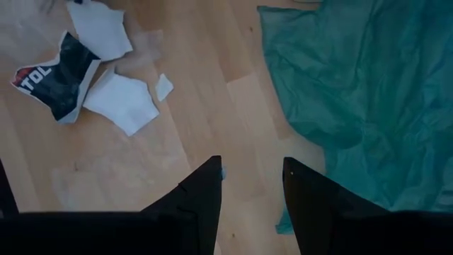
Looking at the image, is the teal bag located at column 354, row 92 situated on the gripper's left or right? right
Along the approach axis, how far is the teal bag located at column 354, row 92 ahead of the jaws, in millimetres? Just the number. 199
